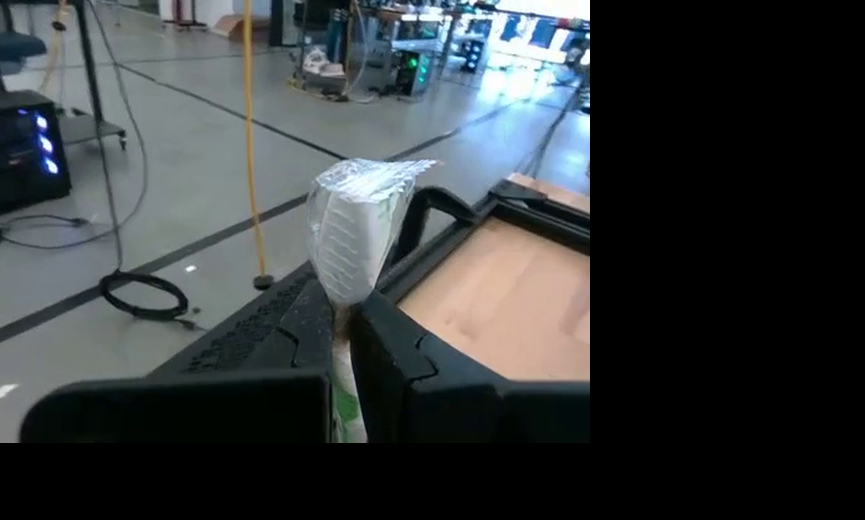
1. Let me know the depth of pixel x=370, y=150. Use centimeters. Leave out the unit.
298
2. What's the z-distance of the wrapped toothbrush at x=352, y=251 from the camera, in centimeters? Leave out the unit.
9
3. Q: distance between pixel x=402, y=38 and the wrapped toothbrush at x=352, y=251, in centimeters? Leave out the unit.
488
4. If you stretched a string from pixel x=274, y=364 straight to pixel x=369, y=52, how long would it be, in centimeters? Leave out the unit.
470
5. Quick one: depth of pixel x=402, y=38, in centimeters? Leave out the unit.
437
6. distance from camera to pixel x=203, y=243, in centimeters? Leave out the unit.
184
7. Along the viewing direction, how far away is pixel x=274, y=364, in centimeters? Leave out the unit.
6
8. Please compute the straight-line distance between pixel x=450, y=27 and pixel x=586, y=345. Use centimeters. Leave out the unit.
508
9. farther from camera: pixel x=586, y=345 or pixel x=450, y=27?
pixel x=450, y=27
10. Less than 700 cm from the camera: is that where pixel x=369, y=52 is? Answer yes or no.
Yes
